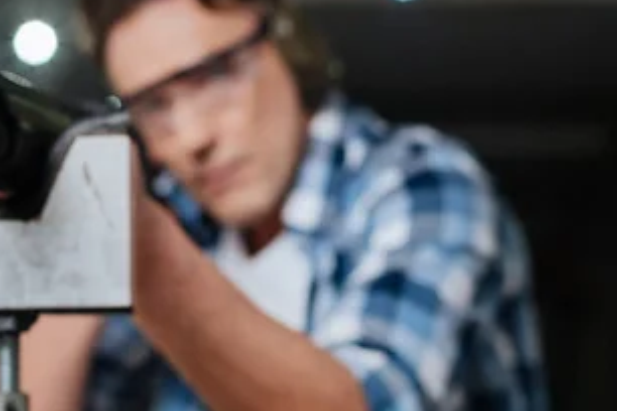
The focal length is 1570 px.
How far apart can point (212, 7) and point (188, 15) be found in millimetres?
28

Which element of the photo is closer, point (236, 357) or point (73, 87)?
point (236, 357)

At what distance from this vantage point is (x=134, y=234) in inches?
38.0

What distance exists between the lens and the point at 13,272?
94cm

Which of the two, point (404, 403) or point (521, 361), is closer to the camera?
point (404, 403)

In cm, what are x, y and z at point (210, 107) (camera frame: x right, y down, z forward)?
(-10, -10, 156)

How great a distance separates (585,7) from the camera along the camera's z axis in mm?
4678

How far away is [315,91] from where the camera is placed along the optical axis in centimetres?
175

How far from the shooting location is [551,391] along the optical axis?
40.7 ft

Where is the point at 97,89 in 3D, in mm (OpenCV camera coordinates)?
(-226, -125, 1684)

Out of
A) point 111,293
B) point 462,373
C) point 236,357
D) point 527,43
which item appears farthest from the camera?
point 527,43

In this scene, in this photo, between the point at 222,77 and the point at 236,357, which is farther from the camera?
the point at 222,77

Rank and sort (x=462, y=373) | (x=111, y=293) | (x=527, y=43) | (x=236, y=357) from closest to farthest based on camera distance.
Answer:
1. (x=111, y=293)
2. (x=236, y=357)
3. (x=462, y=373)
4. (x=527, y=43)

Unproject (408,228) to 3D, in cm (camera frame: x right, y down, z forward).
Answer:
(9, 2, 142)

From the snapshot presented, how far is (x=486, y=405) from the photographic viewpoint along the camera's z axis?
5.22ft

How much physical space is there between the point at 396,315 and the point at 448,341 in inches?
2.1

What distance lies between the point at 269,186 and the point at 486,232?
0.29 m

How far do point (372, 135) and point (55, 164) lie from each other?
71cm

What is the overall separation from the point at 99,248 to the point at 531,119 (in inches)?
253

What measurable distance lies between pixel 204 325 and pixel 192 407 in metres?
0.40

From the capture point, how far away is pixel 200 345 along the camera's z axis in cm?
118

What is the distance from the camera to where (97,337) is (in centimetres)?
152

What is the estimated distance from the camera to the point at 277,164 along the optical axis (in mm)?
1625
